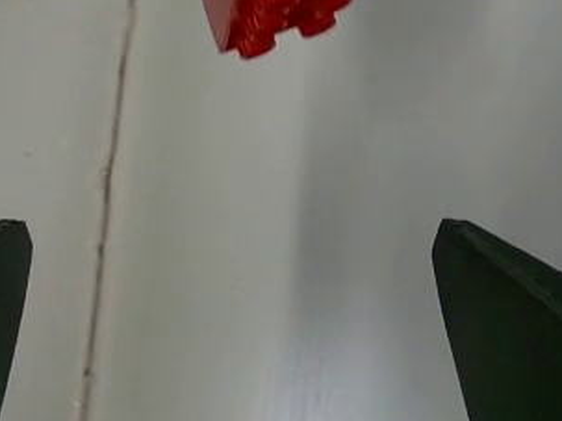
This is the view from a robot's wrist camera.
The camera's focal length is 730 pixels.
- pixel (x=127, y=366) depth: 37 centimetres.
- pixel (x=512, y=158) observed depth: 31 centimetres.
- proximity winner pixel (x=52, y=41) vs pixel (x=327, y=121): Pixel (x=327, y=121).
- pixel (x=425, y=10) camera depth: 33 centimetres.
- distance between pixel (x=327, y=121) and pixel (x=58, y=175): 16 centimetres.
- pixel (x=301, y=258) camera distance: 34 centimetres.
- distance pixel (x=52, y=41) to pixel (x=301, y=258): 20 centimetres.
